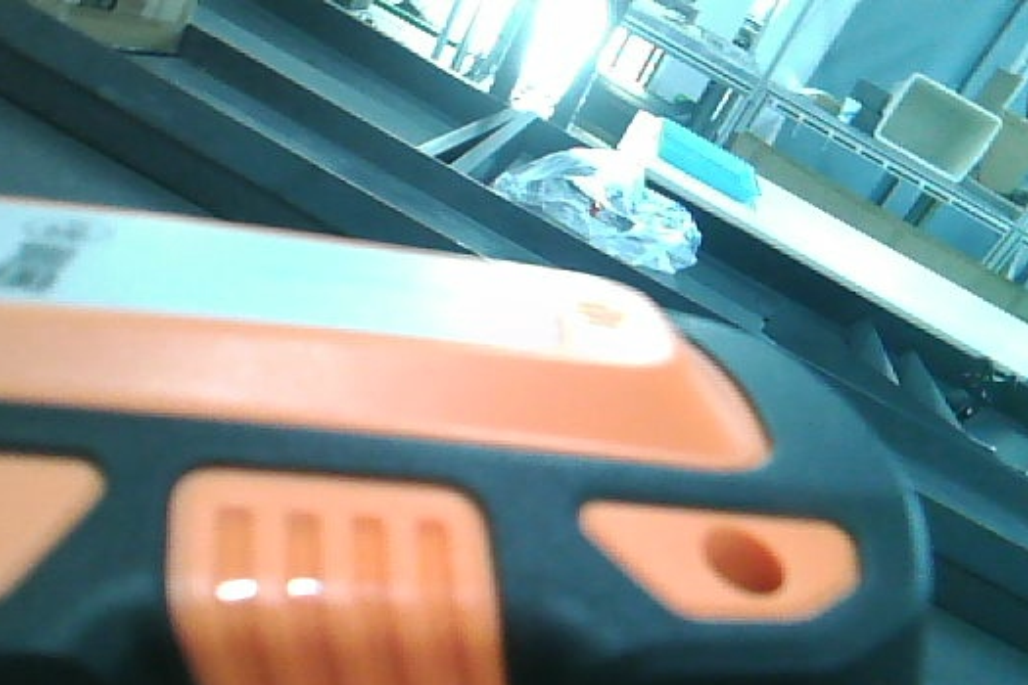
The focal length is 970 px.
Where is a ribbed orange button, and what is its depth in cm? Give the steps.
Position in the image: (349, 648)
Edges: (179, 649), (502, 633)
Size in pixels = sqrt((502 - 179)**2 + (649 - 633)**2) = 323 px
True size ~ 1.9 cm
Distance = focal length * true size / size in pixels = 970 * 1.9 / 323 = 5.7 cm
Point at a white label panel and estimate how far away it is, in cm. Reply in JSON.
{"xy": [263, 294], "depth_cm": 8.1}
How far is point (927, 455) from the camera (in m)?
0.996
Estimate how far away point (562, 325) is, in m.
0.083
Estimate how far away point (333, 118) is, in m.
0.980
